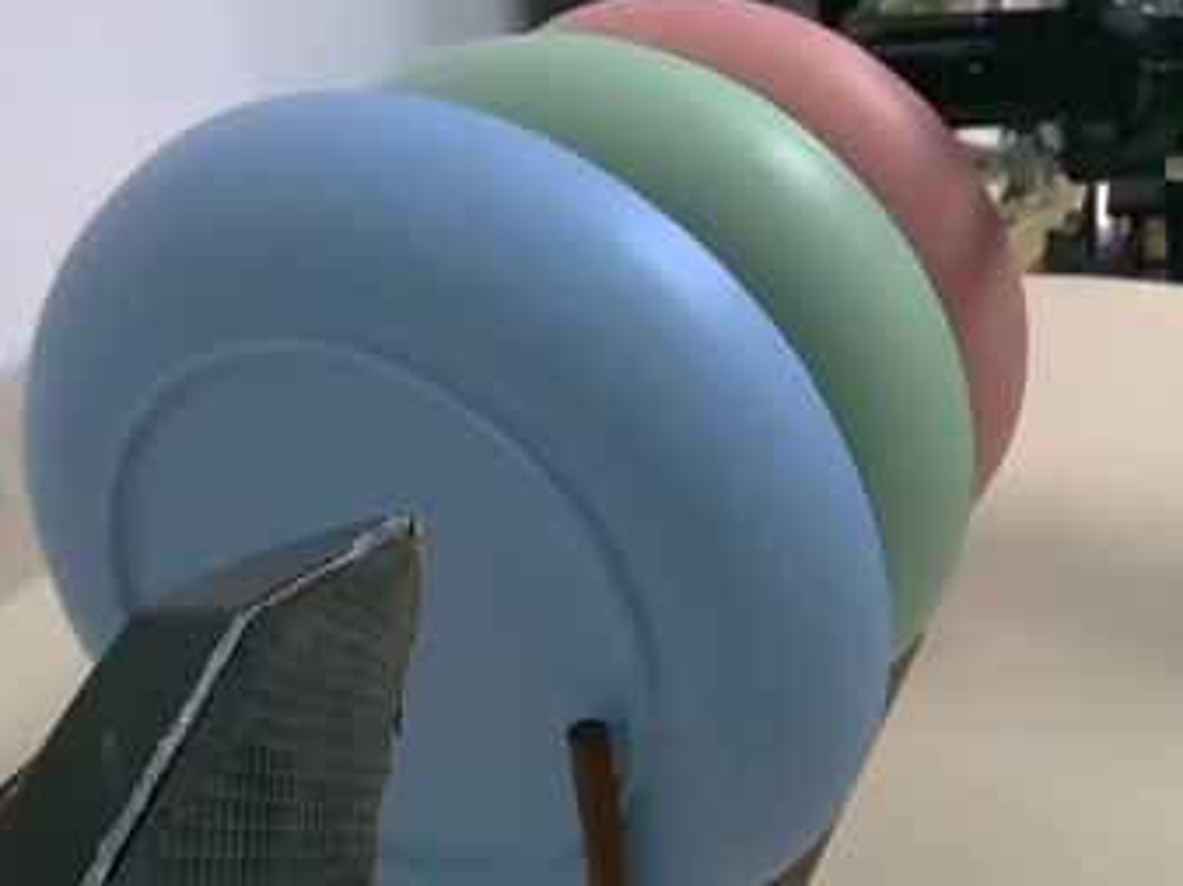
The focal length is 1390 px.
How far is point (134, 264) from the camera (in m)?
0.241
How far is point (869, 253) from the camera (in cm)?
28.9
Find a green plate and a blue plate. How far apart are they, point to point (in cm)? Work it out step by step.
Green plate: pixel (761, 194), depth: about 28.2 cm
Blue plate: pixel (358, 306), depth: about 22.8 cm
Offset across the image: about 7.2 cm
Depth offset = 28.2 - 22.8 = 5.4 cm
Distance = sqrt(offset across the image^2 + depth offset^2) = sqrt(7.2^2 + 5.4^2) = 9.0 cm
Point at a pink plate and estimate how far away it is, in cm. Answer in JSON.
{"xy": [799, 68], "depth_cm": 34.3}
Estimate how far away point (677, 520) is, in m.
0.229
